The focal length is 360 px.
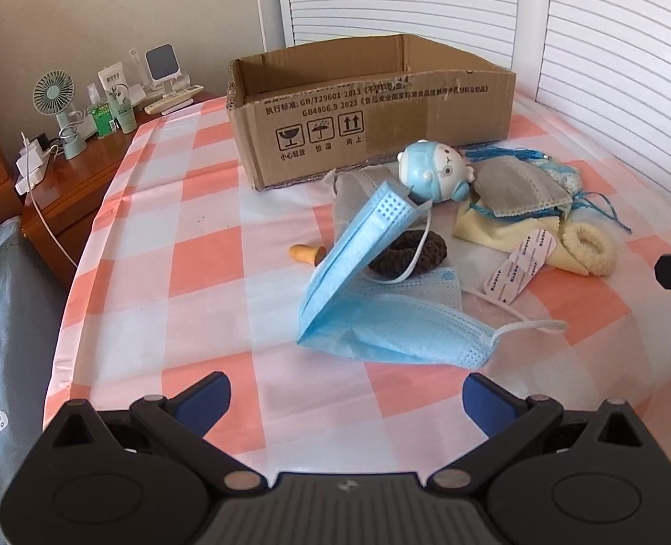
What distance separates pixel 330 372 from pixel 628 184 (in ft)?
1.12

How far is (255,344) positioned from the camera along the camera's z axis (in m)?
0.19

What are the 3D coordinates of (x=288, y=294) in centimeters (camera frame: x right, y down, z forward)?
(-2.8, 1.3, 21.1)

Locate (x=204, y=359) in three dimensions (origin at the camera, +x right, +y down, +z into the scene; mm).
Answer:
(-73, 48, 185)

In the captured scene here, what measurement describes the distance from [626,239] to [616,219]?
0.02 m

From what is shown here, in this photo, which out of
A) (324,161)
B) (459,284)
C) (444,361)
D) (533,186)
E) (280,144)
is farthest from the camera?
(324,161)

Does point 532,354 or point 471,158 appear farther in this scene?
point 471,158

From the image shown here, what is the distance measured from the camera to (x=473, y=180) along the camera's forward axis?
0.24 metres

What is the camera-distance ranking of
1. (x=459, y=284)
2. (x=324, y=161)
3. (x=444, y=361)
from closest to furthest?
1. (x=444, y=361)
2. (x=459, y=284)
3. (x=324, y=161)

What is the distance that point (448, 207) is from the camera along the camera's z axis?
251 millimetres

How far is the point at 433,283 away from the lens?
0.19 metres

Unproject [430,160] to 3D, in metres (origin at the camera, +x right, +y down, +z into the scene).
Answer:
(0.064, -0.077, 0.227)

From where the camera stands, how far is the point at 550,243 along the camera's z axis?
0.658 ft

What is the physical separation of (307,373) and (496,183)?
0.603 feet

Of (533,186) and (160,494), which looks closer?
(160,494)

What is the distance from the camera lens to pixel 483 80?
258 mm

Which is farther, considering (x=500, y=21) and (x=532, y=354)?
(x=500, y=21)

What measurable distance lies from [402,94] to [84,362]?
0.30 meters

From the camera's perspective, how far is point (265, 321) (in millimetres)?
199

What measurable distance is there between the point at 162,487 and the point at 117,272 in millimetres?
239

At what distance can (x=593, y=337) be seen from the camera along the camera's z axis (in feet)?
0.53

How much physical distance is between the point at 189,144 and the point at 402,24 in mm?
526

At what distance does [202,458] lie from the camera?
0.06 meters
